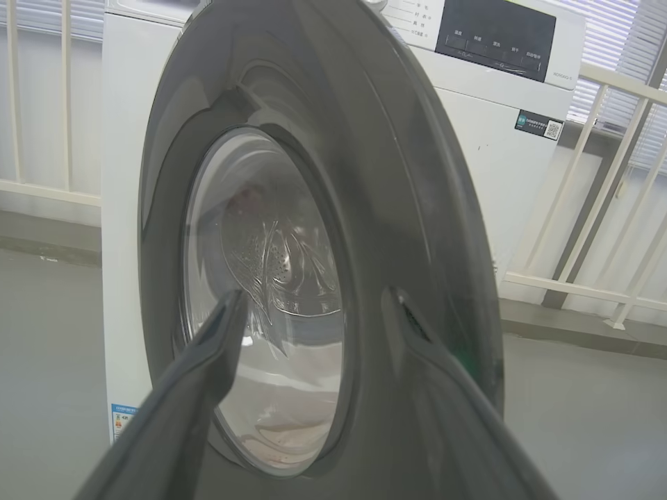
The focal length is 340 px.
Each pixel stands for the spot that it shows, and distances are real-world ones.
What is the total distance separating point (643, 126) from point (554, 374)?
1.040 m

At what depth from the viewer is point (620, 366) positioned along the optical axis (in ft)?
4.930

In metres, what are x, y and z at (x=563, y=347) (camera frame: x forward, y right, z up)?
(1.533, 1.038, -0.442)

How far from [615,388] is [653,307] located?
54.0 centimetres

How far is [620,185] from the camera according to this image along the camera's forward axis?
1418 mm

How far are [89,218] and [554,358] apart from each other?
6.498 ft

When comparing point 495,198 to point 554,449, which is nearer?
point 495,198

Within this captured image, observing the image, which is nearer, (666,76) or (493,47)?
(493,47)

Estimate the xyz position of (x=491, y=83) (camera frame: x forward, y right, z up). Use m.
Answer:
(0.451, 0.204, 0.216)

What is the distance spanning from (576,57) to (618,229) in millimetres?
1381

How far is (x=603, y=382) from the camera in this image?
4.368 ft

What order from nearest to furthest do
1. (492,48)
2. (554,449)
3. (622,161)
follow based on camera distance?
(492,48)
(554,449)
(622,161)

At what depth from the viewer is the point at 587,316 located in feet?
5.376

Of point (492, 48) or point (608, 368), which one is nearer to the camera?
point (492, 48)

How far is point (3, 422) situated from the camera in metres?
0.535

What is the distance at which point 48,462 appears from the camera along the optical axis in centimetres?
50.4

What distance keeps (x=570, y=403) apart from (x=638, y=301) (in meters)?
0.738

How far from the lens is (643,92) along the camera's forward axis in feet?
4.167

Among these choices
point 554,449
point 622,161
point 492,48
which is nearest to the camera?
point 492,48

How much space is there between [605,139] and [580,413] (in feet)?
3.444

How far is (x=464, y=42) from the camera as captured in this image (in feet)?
1.436

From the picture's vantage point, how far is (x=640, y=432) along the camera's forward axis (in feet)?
3.646

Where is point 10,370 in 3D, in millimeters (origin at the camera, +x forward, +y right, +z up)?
(632, -678, -252)
